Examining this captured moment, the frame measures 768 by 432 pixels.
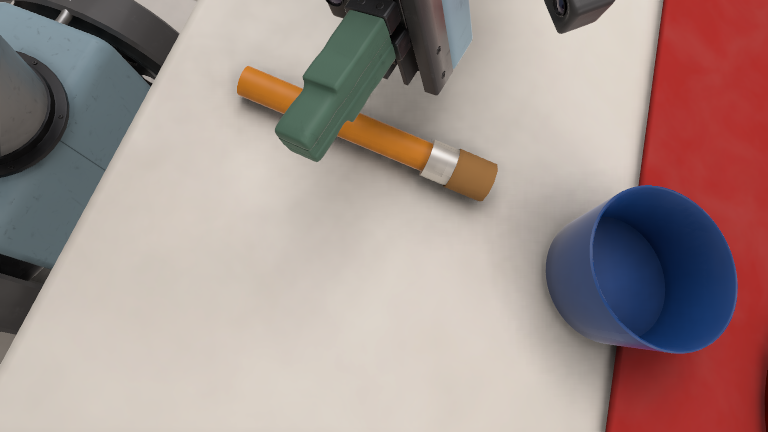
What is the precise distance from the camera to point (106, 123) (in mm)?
738

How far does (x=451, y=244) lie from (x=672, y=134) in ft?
0.684

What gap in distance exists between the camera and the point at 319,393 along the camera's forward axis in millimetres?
272

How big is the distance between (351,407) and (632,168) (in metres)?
0.273

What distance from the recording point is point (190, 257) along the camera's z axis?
10.91 inches

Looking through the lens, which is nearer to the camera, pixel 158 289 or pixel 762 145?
pixel 158 289

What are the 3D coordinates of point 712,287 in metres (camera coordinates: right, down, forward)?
(0.208, 0.045, 0.295)

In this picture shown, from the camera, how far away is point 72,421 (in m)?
0.244

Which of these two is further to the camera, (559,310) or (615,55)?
(615,55)

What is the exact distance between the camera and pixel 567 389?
0.304 metres

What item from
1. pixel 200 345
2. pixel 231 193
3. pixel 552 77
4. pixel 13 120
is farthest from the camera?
pixel 13 120

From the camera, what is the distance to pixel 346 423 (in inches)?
10.67

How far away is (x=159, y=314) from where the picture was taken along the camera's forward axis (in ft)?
0.872

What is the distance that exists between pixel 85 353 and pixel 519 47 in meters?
0.360

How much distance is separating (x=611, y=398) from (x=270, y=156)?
273mm

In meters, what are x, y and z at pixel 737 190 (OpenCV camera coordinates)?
(0.279, -0.020, 0.367)

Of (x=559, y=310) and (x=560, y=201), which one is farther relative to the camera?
(x=560, y=201)

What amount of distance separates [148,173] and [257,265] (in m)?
0.087

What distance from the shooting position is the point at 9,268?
742mm

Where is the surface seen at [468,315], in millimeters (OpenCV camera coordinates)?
(55, 65, 303)

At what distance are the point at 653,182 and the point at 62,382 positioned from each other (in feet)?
1.331

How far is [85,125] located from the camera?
2.306ft

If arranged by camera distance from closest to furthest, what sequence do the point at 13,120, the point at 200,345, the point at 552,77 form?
the point at 200,345 → the point at 552,77 → the point at 13,120
